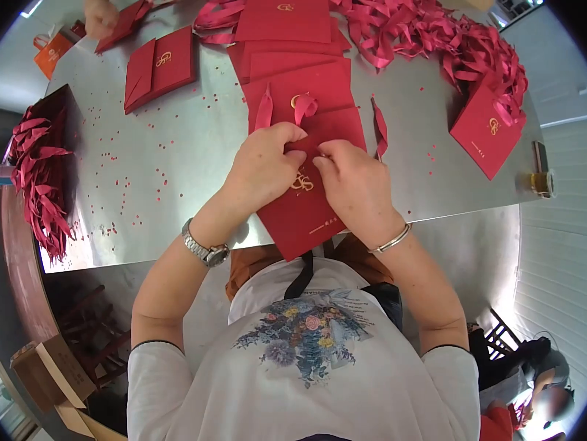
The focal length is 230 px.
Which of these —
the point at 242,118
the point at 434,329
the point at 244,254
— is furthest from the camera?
the point at 244,254

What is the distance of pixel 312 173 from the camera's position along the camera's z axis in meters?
0.286

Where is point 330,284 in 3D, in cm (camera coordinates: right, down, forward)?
(6.4, 10.8, 37.1)

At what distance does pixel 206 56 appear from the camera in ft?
0.972

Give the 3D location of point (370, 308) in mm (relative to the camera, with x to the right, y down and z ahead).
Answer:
(119, 133, 312)

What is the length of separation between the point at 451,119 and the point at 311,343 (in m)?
0.481

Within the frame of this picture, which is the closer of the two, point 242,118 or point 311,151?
point 311,151

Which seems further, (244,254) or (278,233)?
(244,254)

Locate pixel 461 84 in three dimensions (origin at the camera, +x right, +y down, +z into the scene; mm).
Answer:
(369, -305, 320)

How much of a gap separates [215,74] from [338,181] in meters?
0.273

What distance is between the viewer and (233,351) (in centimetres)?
21.6

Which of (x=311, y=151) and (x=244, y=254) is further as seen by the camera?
(x=244, y=254)

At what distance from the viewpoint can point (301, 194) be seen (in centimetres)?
29.2

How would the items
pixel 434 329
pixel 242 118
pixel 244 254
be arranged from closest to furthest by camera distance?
pixel 434 329
pixel 242 118
pixel 244 254

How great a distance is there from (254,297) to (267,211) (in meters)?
0.172

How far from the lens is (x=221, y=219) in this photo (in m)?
0.211

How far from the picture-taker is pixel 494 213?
1.164m

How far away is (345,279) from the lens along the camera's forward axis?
1.288 feet

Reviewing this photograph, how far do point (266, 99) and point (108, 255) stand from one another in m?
0.386

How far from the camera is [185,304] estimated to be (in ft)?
0.808

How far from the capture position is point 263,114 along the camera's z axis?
0.883ft

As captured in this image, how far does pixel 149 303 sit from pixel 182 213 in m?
0.147

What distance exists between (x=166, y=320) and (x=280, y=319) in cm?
15.1
